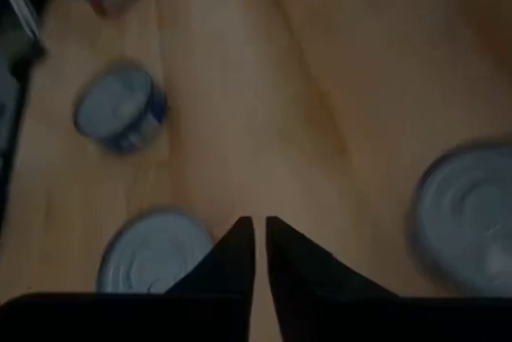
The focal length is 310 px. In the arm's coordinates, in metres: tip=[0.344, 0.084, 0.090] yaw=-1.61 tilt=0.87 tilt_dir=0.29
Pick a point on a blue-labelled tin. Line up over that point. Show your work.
Blue-labelled tin: pixel (119, 108)
Where the gripper would land: (302, 264)
Offset right in the image: about -0.146 m
Offset up in the image: about 0.140 m
Image right, in the arm's axes = (cos(yaw), sin(yaw)) = (cos(-1.61), sin(-1.61)) = (-0.039, -0.999)
Image up, in the arm's axes = (-sin(yaw), cos(yaw)) = (0.999, -0.039)
Move = offset right * image right + offset up * image up = -0.146 * (-0.039, -0.999) + 0.140 * (0.999, -0.039) = (0.146, 0.140) m
Target = tip + move = (0.344, 0.084) + (0.146, 0.140) = (0.490, 0.224) m
Length of the move = sqrt(0.146^2 + 0.140^2) = 0.202 m
Lined up already (within 0.02 m)? 0.202 >= 0.02, so no
